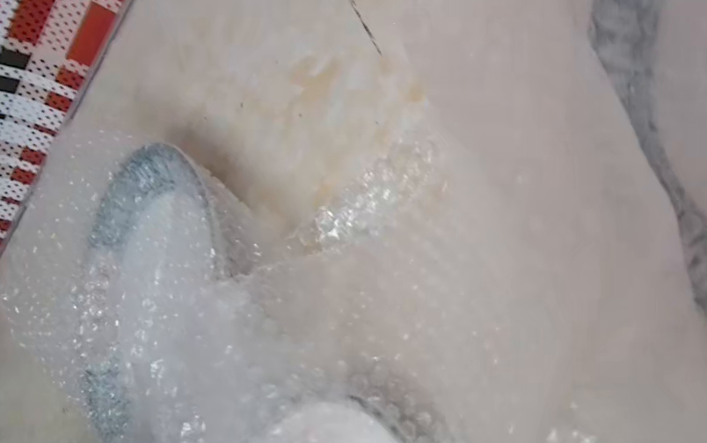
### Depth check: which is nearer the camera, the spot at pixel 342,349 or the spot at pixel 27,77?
spot at pixel 342,349

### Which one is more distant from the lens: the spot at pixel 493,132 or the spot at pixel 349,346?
spot at pixel 349,346

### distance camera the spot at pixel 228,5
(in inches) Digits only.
18.0

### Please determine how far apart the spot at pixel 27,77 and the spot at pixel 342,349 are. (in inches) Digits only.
20.0

